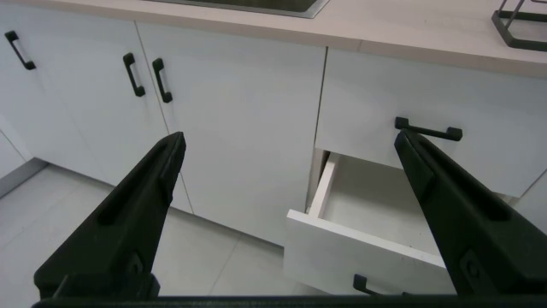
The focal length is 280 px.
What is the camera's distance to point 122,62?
63.5cm

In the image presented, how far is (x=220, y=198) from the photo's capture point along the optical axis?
0.837 metres

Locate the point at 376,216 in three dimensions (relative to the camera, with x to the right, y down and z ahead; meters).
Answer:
(0.252, 0.140, 0.677)

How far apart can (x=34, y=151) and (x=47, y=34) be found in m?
0.639

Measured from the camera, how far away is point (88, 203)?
109.0 centimetres

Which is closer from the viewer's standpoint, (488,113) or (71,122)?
(488,113)

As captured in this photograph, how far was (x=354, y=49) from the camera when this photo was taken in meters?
0.424

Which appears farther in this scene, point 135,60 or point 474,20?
point 135,60

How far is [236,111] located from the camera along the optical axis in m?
0.605

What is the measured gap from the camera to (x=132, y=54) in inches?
23.86

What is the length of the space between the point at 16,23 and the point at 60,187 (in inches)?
27.03

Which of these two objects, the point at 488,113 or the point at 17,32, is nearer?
the point at 488,113

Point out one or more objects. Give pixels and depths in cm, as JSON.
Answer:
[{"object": "open drawer", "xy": [359, 210], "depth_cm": 68.8}]

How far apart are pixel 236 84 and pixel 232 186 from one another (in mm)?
317

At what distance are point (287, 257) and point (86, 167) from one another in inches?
34.30

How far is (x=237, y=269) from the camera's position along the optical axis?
0.927m

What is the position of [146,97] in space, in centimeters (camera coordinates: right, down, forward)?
(-30.7, -14.9, 67.8)

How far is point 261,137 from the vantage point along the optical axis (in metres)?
0.626
